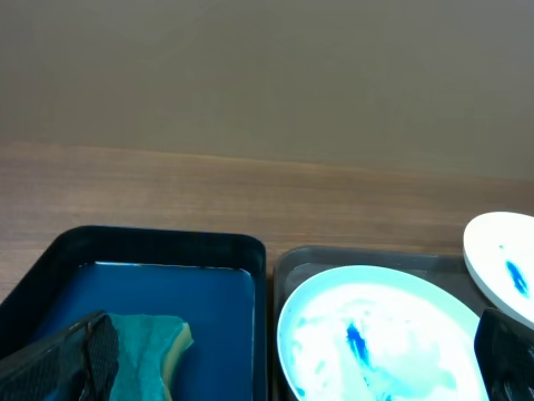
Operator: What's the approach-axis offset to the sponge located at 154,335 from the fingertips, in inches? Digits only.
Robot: 4.4
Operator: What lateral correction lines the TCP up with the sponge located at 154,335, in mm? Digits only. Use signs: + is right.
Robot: -98
